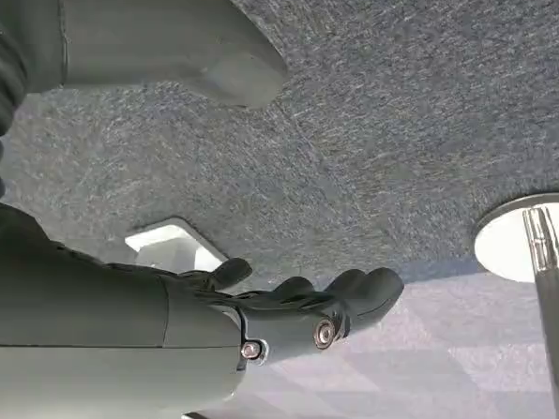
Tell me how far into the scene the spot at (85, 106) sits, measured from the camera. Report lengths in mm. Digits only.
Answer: 996
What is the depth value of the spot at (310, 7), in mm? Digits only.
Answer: 673
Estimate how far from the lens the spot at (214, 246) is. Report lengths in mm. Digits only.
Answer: 1295
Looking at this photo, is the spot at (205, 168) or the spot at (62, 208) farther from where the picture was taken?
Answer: spot at (62, 208)
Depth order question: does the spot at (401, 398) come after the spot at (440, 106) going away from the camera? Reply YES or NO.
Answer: YES
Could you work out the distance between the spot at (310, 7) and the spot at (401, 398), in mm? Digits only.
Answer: 1674
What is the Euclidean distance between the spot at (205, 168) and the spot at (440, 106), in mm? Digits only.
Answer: 576
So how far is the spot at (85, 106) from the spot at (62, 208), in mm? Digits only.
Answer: 535
